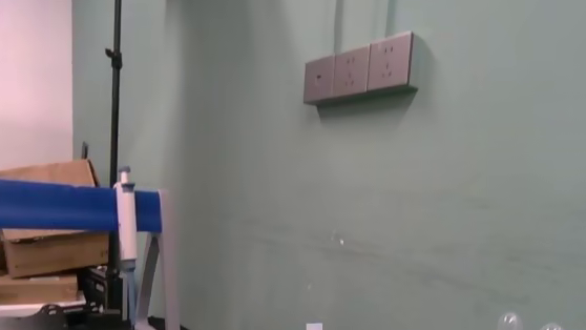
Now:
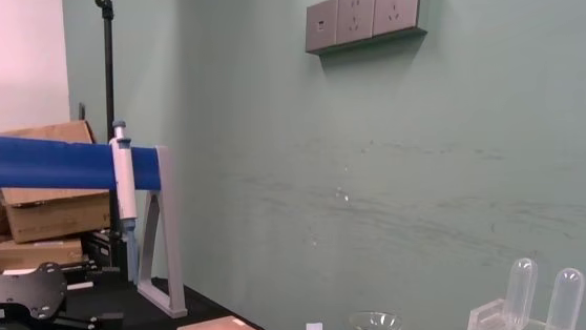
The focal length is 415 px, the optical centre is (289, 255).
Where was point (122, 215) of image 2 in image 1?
[123, 257]
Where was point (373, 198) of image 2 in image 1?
[368, 242]
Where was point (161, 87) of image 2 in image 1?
[163, 130]
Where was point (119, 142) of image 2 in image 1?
[123, 186]
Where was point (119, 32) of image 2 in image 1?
[125, 77]
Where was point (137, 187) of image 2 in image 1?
[138, 229]
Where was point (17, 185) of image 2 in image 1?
[21, 226]
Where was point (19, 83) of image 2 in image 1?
[25, 122]
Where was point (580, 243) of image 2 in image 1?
[568, 290]
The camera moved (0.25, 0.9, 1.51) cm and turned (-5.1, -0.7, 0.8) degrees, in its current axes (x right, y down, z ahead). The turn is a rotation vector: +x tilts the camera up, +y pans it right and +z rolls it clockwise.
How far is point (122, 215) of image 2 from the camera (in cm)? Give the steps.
In image 1: (123, 257)
Lens distortion: small
Corrected for the turn = (123, 257) rotated by (5.1, 0.7, -0.8) degrees = (128, 222)
Shift in y = 222 - 215 = 7 px, too small to triangulate
Depth: about 61.4 cm
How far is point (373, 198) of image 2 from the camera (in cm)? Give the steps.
In image 1: (368, 242)
Lens distortion: small
Corrected for the turn = (368, 242) rotated by (5.1, 0.7, -0.8) degrees = (373, 204)
Shift in y = 204 - 198 = 6 px, too small to triangulate
Depth: about 80.9 cm
